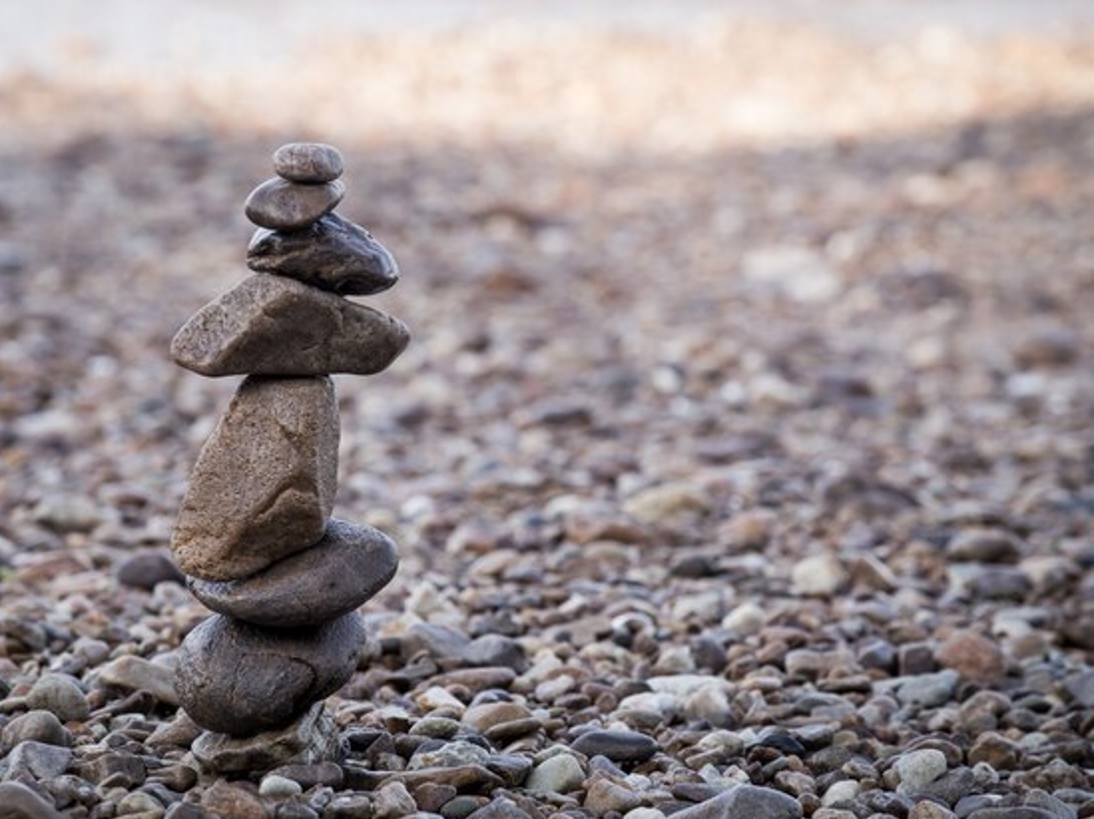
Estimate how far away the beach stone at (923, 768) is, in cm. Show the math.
Edge pixels: (893, 768), (947, 768)
True span ≈ 13.6 cm
Span in pixels = 947 − 893 = 54 px
Focal length ≈ 1610 px
Depth = focal length × true span / span in pixels = 1610 × 13.6 / 54 = 405.5 cm
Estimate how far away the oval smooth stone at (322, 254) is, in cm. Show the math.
Edge pixels: (252, 234), (399, 276)
True span ≈ 35.9 cm
Span in pixels = √((399 − 252)² + (276 − 234)²) = 153 px
Depth = focal length × true span / span in pixels = 1610 × 35.9 / 153 = 377.8 cm
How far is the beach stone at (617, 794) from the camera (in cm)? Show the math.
Edge pixels: (586, 791), (643, 803)
True span ≈ 13.7 cm
Span in pixels = √((643 − 586)² + (803 − 791)²) = 58 px
Depth = focal length × true span / span in pixels = 1610 × 13.7 / 58 = 380.3 cm
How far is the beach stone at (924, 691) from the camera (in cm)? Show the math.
Edge pixels: (895, 695), (959, 682)
True span ≈ 18.6 cm
Span in pixels = √((959 − 895)² + (695 − 682)²) = 65 px
Depth = focal length × true span / span in pixels = 1610 × 18.6 / 65 = 460.7 cm
